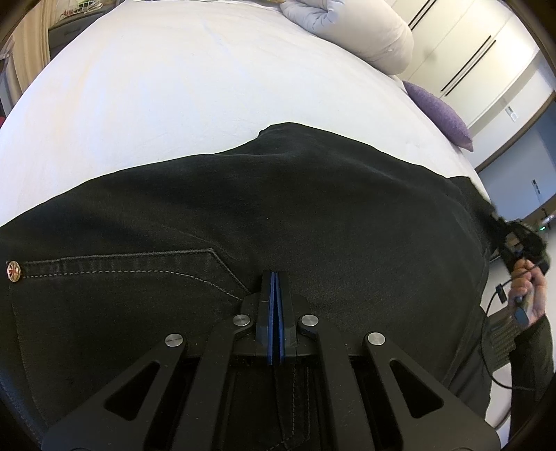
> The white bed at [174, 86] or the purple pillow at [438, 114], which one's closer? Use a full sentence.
Looking at the purple pillow at [438, 114] and the white bed at [174, 86], what sits nearer the lens is the white bed.
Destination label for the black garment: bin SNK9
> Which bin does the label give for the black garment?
The label gives bin SNK9 for the black garment.
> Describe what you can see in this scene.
A dark black garment with stitched seams and metal studs lies across a white bed-like surface. A purple cushion and a pale, bundled item sit toward the far side. At the right edge, a hand and a dark device with a cable are partly in view.
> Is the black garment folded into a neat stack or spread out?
The black garment is spread out across the white surface.
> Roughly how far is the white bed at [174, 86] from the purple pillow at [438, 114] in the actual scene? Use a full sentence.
The real-world distance between the white bed at [174, 86] and the purple pillow at [438, 114] is approximately 107.2 cm.
